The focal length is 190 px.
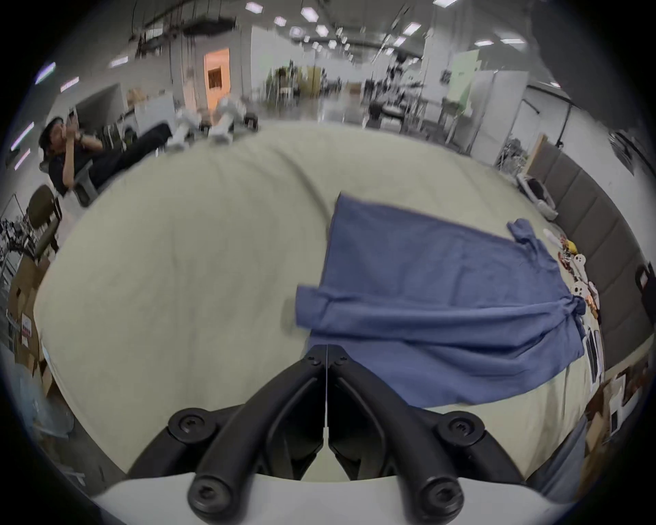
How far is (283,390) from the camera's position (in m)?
0.07

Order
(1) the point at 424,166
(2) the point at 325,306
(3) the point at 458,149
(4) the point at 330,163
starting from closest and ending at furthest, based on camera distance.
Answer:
(2) the point at 325,306, (4) the point at 330,163, (1) the point at 424,166, (3) the point at 458,149

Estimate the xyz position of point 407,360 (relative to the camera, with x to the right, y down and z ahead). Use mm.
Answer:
(76, 93, 163)

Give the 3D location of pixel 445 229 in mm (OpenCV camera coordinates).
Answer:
(212, -62, 306)

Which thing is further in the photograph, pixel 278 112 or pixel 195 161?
pixel 278 112

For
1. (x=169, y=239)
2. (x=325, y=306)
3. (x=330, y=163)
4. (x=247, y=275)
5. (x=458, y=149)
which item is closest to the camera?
(x=325, y=306)

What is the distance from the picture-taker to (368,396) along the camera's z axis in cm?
6.1

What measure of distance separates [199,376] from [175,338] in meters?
0.05

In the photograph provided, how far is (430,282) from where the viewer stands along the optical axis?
23.0 centimetres

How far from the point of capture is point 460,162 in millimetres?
612

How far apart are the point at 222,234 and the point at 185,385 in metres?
0.20

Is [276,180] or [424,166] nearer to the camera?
[276,180]

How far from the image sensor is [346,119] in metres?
2.98

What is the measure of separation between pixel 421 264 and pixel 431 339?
4.40 inches

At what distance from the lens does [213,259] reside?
22.5cm

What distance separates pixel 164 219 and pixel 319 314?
0.33 meters

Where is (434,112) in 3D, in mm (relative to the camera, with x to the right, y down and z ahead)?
(2536, -3591, 3232)

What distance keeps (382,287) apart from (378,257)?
0.05m

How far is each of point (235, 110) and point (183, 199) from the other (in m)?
0.48

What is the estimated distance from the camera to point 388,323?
0.18 m

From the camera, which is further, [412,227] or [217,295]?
[412,227]

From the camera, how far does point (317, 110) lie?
3.43m

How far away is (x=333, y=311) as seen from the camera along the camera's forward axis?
0.610 ft
